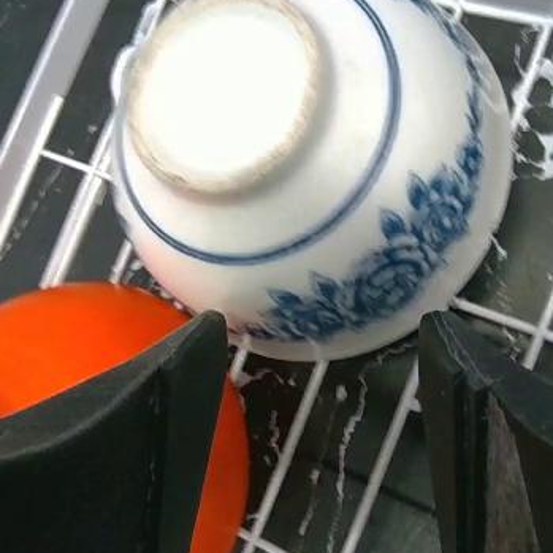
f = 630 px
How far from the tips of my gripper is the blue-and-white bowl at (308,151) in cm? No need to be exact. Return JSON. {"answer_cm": 4}
